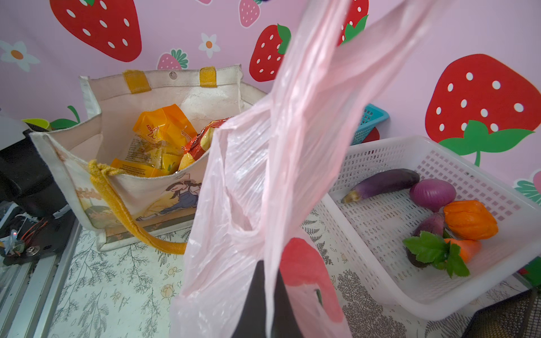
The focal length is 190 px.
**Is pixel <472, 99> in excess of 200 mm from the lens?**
Yes

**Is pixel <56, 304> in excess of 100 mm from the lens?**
Yes

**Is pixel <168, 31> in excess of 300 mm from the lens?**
Yes

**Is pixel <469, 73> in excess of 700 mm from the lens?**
No

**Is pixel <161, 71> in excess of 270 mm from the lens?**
Yes

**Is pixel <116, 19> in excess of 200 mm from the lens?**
Yes

